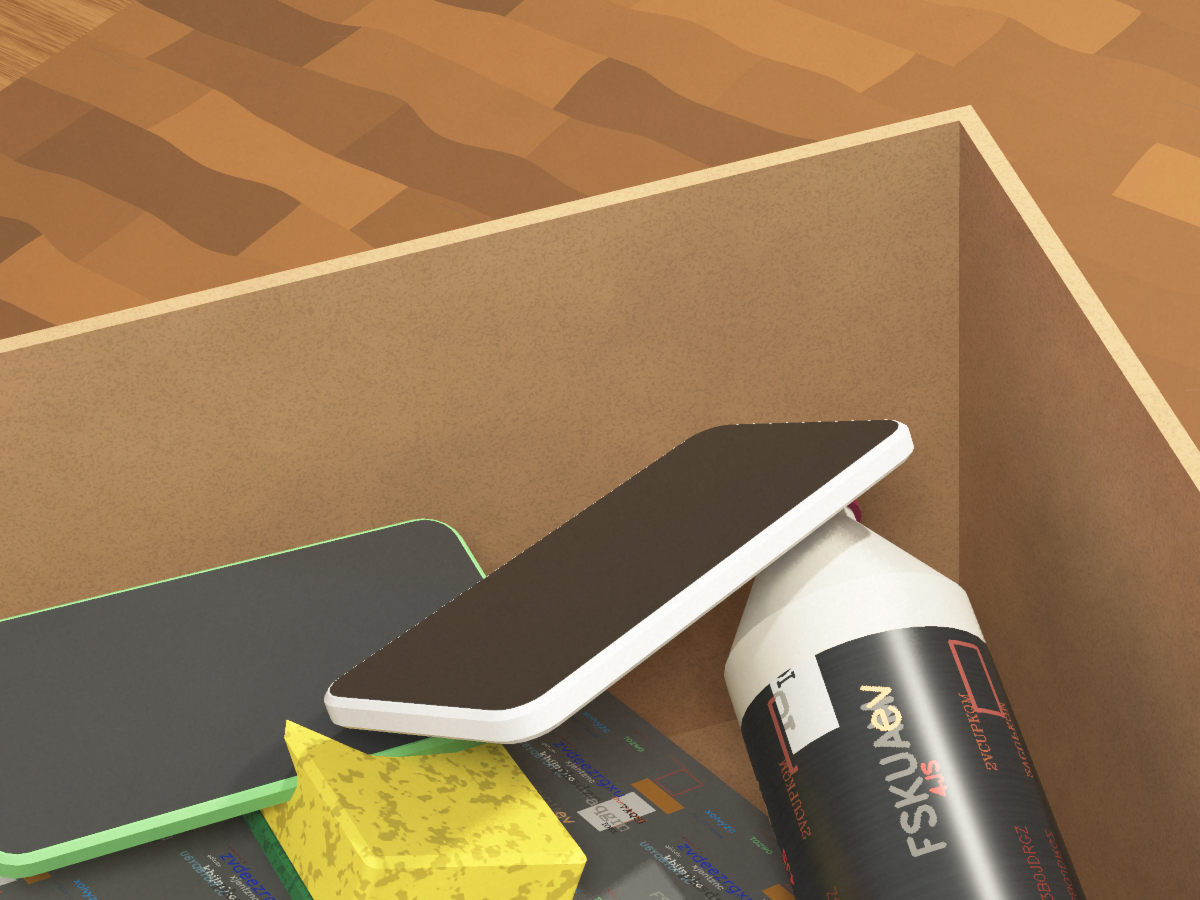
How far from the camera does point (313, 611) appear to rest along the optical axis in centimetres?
63.6

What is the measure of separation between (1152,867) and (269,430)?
26.4cm

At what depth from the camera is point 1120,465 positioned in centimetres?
60.7

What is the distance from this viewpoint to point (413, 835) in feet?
1.902

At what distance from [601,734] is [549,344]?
11.1cm

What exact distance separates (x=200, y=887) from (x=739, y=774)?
0.225 metres

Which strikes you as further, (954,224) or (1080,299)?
(954,224)

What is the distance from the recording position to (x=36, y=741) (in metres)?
0.591

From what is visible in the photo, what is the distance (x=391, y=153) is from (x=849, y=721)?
0.515 meters

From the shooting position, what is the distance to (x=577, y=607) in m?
0.581

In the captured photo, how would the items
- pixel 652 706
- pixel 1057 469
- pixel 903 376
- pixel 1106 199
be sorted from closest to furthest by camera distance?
1. pixel 1057 469
2. pixel 903 376
3. pixel 652 706
4. pixel 1106 199

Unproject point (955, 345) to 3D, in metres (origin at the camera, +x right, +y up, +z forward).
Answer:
(0.103, 0.030, 0.721)

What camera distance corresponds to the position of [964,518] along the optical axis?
2.506ft

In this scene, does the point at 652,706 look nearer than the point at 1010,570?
No

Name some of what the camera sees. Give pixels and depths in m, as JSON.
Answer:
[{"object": "bottle", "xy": [886, 732], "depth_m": 0.592}]

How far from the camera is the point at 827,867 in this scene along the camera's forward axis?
1.931 ft

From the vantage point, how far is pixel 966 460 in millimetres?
745

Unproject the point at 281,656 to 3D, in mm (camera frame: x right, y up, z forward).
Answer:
(-80, -52, 624)
